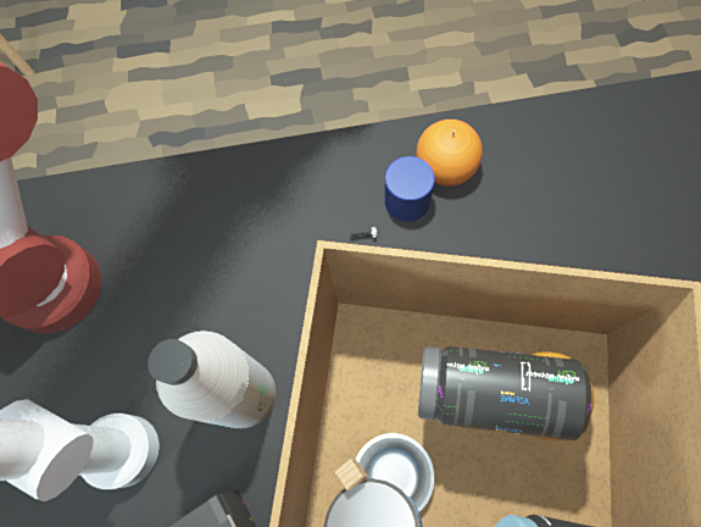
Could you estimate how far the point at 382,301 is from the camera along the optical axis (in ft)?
1.848

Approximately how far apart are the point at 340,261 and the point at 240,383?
0.423 ft

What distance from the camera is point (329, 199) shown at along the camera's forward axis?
639mm

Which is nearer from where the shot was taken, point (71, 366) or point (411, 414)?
point (411, 414)

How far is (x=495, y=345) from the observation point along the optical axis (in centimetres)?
56.7

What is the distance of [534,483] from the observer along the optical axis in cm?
52.0

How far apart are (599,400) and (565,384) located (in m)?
0.166

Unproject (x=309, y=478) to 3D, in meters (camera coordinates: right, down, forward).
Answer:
(-0.039, 0.202, 0.506)

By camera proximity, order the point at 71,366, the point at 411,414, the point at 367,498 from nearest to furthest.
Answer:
1. the point at 367,498
2. the point at 411,414
3. the point at 71,366

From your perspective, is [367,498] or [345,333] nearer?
[367,498]

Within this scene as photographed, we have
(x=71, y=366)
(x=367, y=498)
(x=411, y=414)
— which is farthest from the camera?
(x=71, y=366)

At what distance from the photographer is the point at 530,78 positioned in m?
1.530

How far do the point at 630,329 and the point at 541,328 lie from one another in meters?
0.089

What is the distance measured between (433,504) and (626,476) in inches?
7.04

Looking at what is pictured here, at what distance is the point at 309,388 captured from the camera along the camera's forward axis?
44.1cm

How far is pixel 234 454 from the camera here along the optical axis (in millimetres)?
547

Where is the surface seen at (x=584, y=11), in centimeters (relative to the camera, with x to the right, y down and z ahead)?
(70.3, -75.6, 160.1)

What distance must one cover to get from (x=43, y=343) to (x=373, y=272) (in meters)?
0.385

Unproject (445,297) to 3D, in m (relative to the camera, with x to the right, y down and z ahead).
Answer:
(0.092, 0.032, 0.516)

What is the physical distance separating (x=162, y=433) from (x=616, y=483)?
0.449 metres

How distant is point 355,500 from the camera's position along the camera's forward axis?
18.66 inches

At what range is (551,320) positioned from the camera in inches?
21.34
